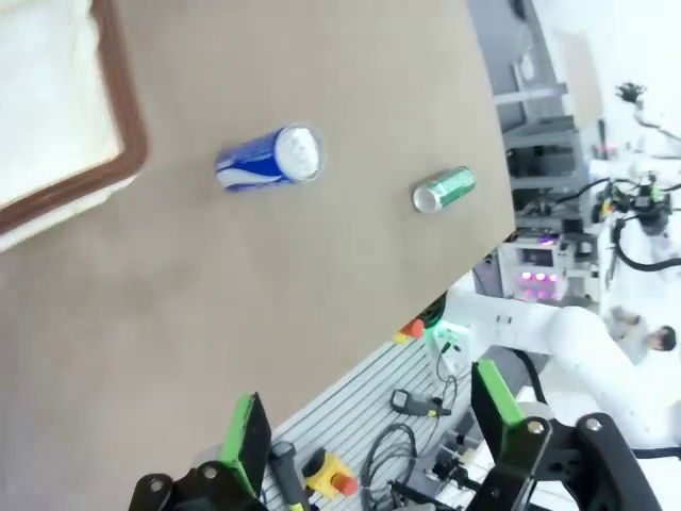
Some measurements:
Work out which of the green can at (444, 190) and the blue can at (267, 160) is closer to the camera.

blue can

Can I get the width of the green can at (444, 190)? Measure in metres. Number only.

0.048

